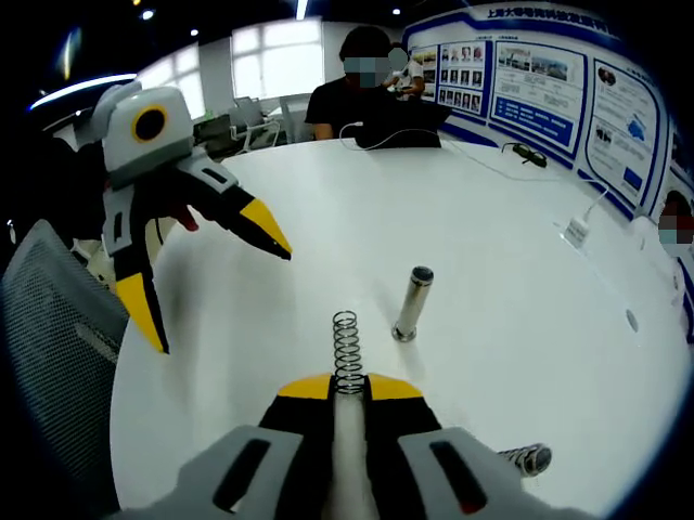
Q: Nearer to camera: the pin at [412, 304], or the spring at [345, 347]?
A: The pin
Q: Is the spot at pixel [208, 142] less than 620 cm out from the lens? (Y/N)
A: Y
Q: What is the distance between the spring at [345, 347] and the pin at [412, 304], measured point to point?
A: 5.4 cm
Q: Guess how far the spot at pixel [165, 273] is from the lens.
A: 18.9 cm
